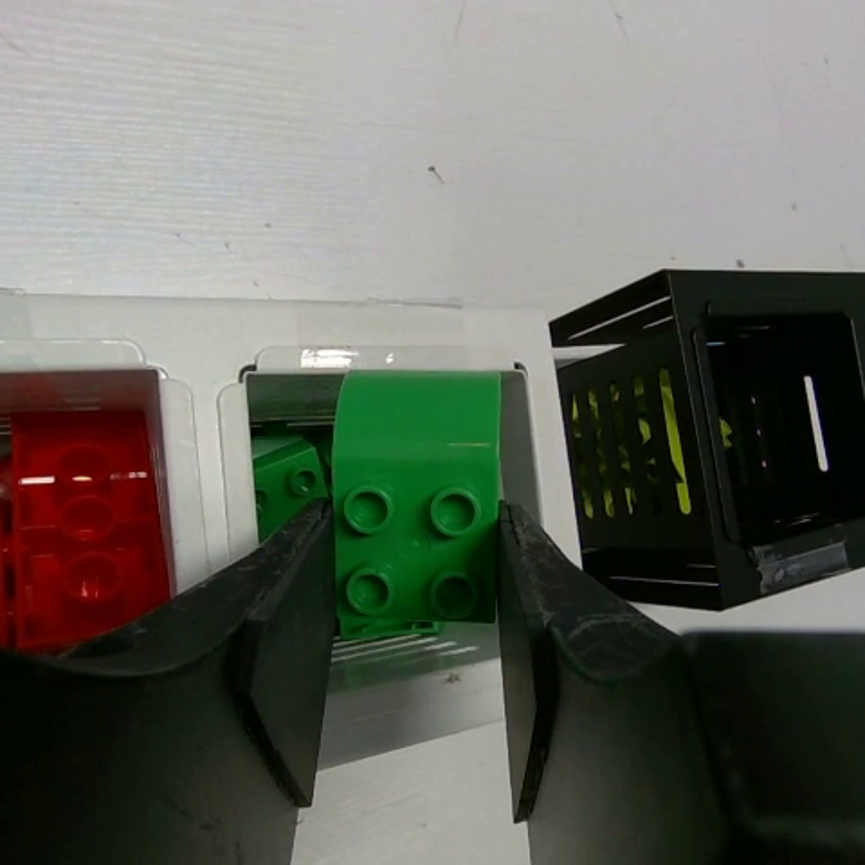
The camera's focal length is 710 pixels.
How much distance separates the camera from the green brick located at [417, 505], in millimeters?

It's 138 mm away.

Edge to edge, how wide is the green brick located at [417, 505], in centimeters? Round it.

My estimate is 3 cm.

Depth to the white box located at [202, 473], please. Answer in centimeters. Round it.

Approximately 15 cm.

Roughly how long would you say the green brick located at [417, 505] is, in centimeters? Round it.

I'd say 5 cm.

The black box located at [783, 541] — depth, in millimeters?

Maybe 227 mm.

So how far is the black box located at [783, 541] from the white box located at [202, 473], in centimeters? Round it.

It's about 18 cm.

